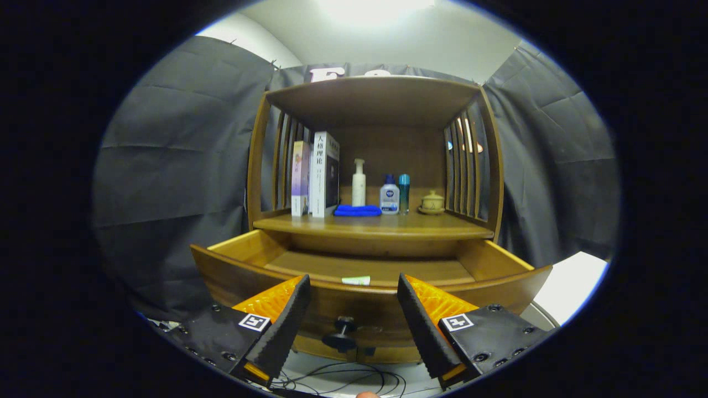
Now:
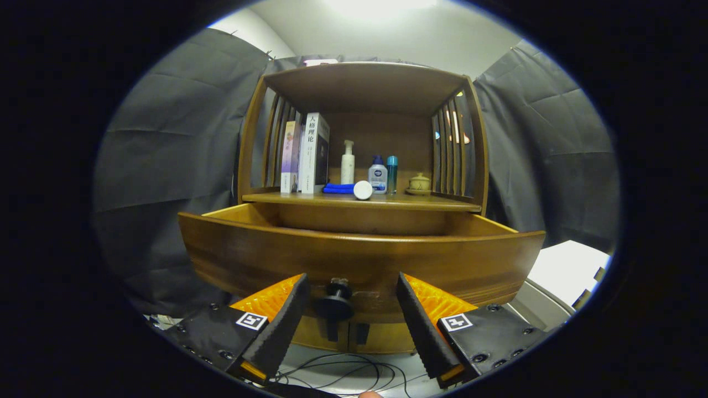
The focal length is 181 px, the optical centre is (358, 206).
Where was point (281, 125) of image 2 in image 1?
[289, 144]
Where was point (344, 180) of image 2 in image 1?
[355, 201]
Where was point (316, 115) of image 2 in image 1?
[324, 134]
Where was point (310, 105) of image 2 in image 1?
[318, 121]
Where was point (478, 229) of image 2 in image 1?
[489, 256]
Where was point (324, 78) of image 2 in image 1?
[330, 94]
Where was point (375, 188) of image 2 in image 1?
[387, 209]
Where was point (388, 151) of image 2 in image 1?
[399, 167]
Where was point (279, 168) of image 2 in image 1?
[289, 190]
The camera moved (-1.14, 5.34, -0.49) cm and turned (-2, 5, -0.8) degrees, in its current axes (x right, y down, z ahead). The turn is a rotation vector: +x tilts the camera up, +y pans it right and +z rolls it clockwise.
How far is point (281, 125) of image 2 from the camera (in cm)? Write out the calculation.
Same point in image 1: (289, 144)
Lens distortion: too large to triangulate
Depth: about 49.7 cm
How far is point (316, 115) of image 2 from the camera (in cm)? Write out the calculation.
Same point in image 1: (324, 134)
Lens distortion: too large to triangulate
Depth: about 45.4 cm
